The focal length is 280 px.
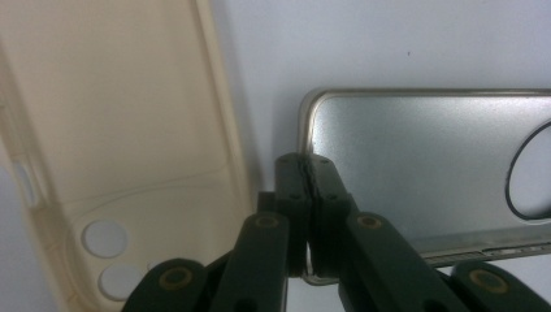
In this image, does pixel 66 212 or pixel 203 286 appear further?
pixel 66 212

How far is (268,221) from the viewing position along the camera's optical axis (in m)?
0.069

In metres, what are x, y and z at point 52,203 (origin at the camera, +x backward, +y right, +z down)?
(-0.111, -0.088, 0.019)

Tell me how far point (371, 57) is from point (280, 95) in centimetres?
4.1

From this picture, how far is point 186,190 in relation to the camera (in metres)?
0.118

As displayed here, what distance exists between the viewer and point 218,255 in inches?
4.95

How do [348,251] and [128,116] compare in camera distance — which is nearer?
[348,251]

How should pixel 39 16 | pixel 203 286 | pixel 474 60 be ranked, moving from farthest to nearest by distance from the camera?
pixel 474 60 → pixel 39 16 → pixel 203 286

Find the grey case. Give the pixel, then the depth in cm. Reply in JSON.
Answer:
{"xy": [416, 169], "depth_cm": 11.7}

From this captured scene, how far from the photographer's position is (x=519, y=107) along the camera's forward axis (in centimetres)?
11.7

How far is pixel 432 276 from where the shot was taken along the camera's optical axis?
5.1 centimetres

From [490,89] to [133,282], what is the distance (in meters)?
0.176

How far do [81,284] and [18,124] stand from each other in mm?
69

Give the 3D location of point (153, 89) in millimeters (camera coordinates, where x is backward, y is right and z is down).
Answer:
(-108, -46, -26)

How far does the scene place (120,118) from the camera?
0.108 m

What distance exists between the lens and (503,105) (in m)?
0.115

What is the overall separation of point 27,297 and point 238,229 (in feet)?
0.303

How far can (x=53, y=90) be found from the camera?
0.103 metres
